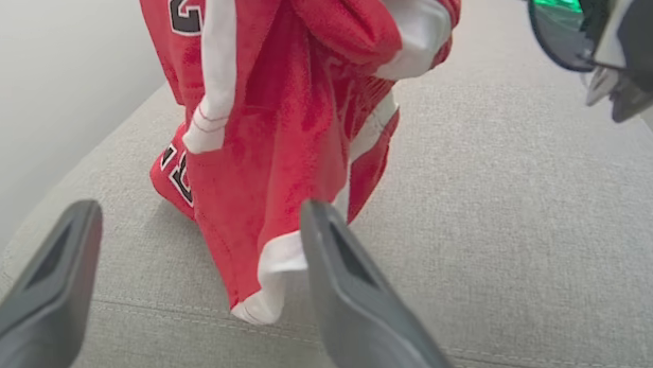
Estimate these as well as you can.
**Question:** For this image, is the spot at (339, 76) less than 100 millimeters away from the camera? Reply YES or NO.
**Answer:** NO.

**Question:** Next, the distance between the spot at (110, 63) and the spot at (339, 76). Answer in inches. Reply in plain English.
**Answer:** The direct distance between the spot at (110, 63) and the spot at (339, 76) works out to 37.0 inches.

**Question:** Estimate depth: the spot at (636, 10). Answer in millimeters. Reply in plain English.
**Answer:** The depth of the spot at (636, 10) is 129 millimeters.

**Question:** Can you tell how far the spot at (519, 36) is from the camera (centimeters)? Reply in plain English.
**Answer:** The spot at (519, 36) is at a depth of 64.3 centimeters.

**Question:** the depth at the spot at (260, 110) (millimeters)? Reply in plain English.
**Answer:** Relative to the camera, the spot at (260, 110) sits at a depth of 187 millimeters.

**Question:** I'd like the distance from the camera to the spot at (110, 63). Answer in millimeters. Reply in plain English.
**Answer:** In this image, the depth of the spot at (110, 63) is roughly 990 millimeters.

